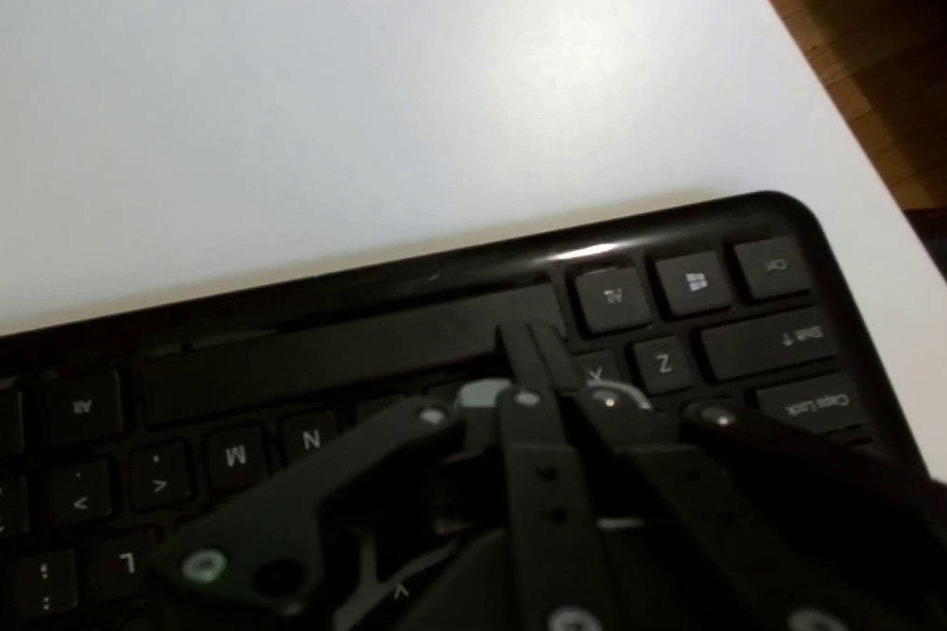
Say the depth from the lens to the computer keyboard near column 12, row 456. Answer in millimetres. 166
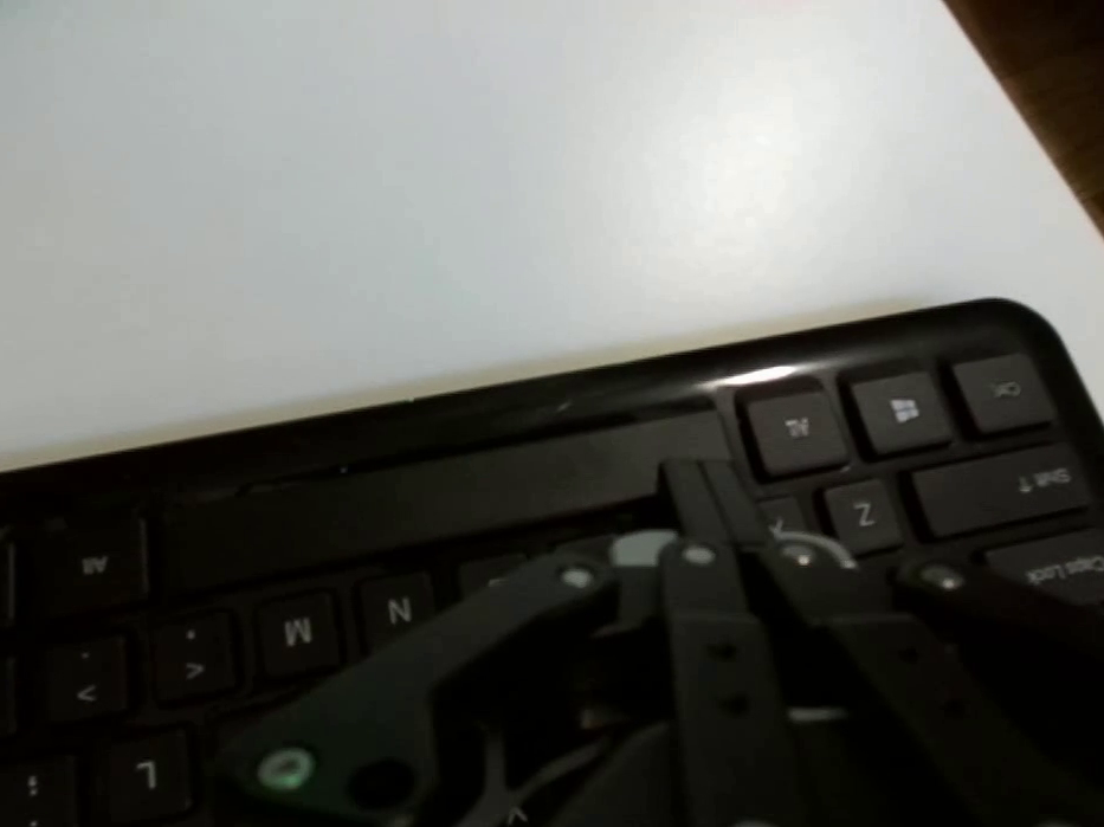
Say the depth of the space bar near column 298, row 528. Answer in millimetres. 168
